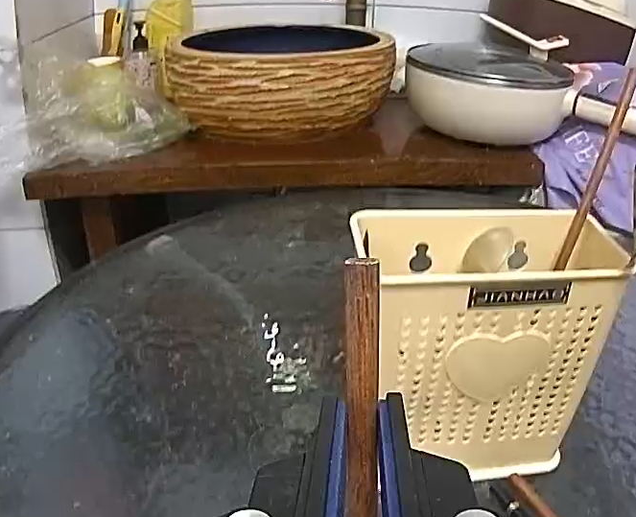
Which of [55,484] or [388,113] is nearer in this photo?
[55,484]

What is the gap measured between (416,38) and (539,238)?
99.0 centimetres

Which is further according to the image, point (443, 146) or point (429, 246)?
point (443, 146)

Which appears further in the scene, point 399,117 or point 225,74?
point 399,117

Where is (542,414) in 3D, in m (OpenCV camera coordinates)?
(0.131, 0.093, 0.320)

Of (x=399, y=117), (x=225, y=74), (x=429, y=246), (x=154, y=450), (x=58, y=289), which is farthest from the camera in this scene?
(x=399, y=117)

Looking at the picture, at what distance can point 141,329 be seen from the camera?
488mm

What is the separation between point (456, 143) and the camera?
0.912m

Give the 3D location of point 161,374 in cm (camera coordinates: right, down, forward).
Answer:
(-12.1, 8.9, 43.8)

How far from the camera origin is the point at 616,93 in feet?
2.793

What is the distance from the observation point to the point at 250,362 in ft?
1.490

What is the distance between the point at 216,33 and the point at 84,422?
0.848 meters

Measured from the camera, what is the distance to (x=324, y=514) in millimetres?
83

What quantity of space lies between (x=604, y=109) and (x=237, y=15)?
75.0 centimetres

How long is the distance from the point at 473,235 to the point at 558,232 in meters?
0.055

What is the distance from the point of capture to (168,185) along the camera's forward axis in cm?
82.9

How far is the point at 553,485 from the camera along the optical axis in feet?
1.107

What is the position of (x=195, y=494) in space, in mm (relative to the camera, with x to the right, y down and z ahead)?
(-78, 145, 339)

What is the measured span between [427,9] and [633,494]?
1095 millimetres

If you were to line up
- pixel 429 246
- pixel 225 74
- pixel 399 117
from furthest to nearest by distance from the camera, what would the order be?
pixel 399 117, pixel 225 74, pixel 429 246

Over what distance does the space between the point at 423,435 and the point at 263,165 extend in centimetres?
57.0

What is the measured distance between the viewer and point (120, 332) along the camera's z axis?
18.97 inches

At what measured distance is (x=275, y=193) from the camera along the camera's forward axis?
2.805 ft
